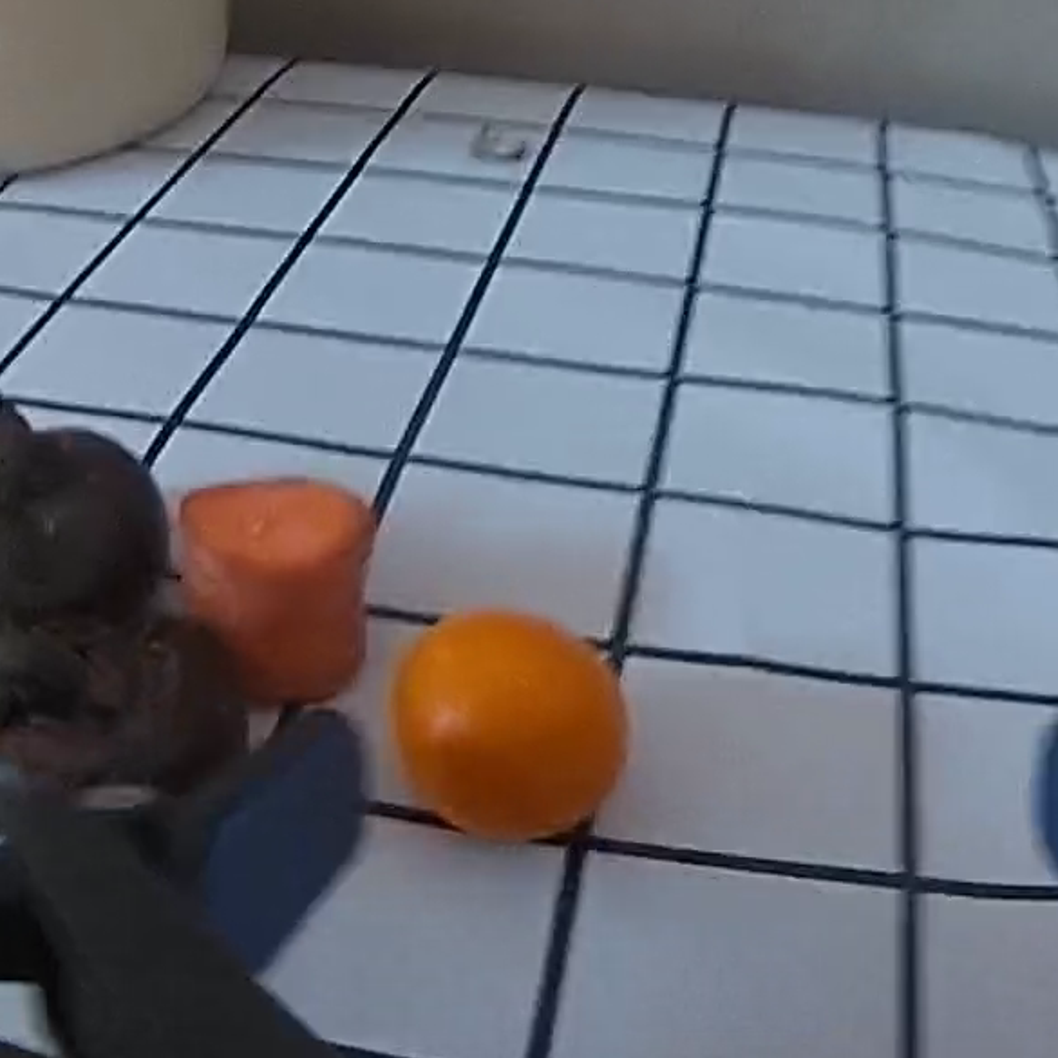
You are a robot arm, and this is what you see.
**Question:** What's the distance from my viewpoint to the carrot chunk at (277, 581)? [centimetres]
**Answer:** 19.2

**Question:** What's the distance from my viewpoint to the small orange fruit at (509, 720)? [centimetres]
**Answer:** 17.3

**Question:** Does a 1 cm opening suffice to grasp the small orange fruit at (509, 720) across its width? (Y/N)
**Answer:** N

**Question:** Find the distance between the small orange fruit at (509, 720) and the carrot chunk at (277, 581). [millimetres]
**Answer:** 45

